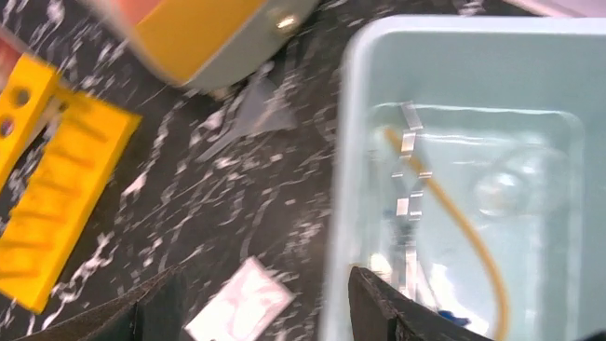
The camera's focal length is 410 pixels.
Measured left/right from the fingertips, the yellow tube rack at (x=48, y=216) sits twenty-three centimetres to the left.
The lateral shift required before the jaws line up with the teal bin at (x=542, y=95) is twenty-two centimetres to the right.
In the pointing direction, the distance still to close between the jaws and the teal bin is twenty-one centimetres.
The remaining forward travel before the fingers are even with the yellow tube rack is nineteen centimetres.
